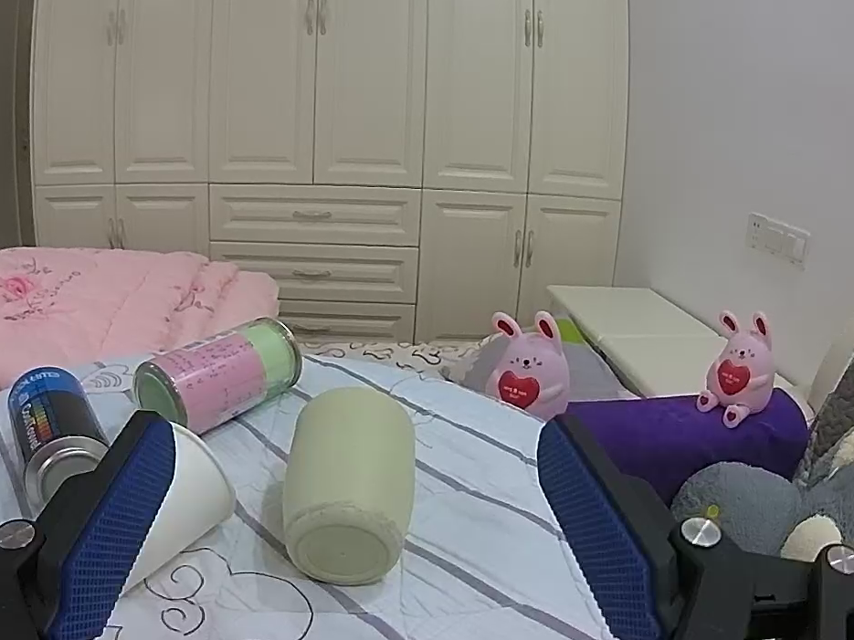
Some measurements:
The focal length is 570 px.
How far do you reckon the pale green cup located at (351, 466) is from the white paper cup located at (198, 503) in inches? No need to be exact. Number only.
3

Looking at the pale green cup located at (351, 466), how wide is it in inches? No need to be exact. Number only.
3

